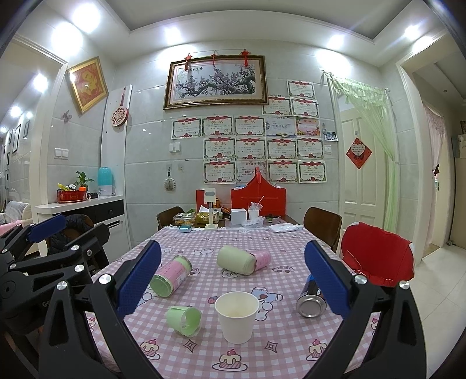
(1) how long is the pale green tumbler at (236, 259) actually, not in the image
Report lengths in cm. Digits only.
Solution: 11.7
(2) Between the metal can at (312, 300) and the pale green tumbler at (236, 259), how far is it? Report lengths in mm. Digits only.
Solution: 257
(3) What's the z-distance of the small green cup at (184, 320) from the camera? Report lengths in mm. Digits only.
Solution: 246
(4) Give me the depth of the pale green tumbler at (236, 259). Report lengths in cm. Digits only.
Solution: 48.8
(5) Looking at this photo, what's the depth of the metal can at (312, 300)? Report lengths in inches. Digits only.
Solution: 10.7
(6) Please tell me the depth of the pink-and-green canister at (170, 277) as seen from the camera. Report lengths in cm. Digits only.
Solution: 38.1
